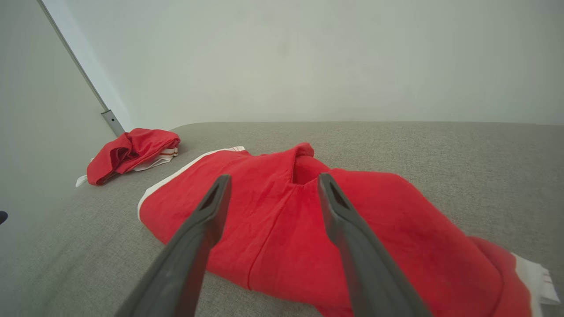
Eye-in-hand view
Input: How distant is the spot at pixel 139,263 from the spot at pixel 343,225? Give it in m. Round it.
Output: 0.23 m.
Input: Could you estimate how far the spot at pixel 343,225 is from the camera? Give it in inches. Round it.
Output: 3 in.
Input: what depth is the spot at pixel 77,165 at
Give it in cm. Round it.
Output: 86 cm.
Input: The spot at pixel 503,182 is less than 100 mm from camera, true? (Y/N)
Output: N.
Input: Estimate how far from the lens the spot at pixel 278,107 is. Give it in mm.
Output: 610 mm.
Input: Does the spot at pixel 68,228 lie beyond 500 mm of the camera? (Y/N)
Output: N.
